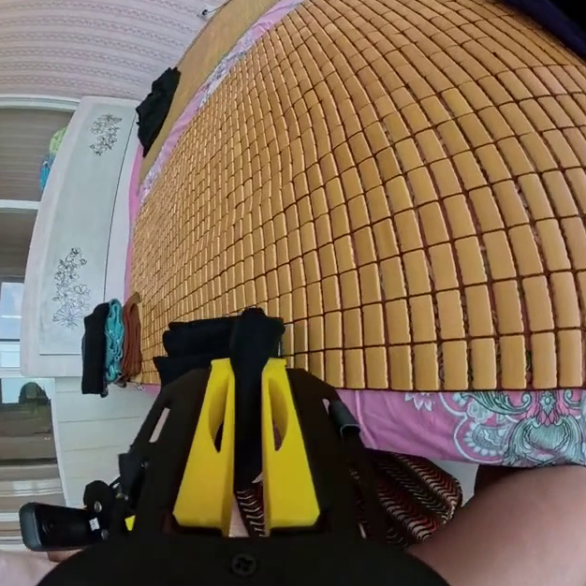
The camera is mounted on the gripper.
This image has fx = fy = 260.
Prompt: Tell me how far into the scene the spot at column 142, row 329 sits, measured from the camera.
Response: The camera is 0.873 m from the spot at column 142, row 329.

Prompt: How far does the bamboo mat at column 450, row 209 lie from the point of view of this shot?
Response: The bamboo mat at column 450, row 209 sits about 0.220 m away.

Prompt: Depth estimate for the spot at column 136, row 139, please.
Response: I'd say 1.438 m.

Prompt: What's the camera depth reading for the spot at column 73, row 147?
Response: It's roughly 1.172 m from the lens.

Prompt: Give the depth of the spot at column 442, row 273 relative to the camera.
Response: 0.219 m, roughly.

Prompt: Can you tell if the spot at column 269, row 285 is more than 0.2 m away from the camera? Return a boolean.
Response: true

